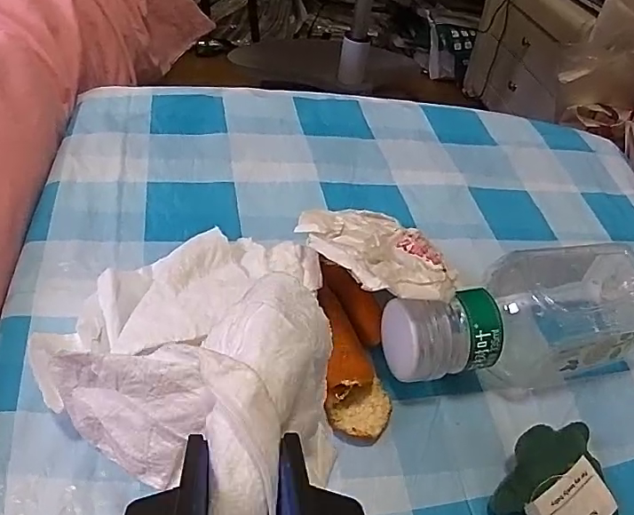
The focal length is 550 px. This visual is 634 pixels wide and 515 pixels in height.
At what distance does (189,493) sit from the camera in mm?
89

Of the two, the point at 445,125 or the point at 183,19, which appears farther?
the point at 183,19

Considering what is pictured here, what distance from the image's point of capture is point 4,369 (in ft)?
0.721

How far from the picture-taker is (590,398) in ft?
0.897

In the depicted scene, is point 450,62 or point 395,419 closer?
point 395,419

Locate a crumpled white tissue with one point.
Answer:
(216, 351)

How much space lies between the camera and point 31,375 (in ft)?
0.727

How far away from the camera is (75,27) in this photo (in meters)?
0.436

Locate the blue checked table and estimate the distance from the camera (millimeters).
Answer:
[420, 164], 399 millimeters

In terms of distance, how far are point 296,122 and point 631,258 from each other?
0.845ft

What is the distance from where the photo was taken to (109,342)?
0.754 feet

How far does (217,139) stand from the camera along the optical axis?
377 millimetres

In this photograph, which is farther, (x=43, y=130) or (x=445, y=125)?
(x=445, y=125)

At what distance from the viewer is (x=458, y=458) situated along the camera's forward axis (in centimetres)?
23.6

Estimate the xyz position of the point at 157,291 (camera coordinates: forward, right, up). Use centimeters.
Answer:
(24.1, -7.2, -1.5)

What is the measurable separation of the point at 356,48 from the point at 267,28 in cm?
59.9

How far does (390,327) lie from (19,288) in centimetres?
18.9

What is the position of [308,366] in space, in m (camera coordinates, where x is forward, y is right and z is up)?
(0.139, -0.002, -0.028)

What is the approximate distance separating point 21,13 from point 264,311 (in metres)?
0.430
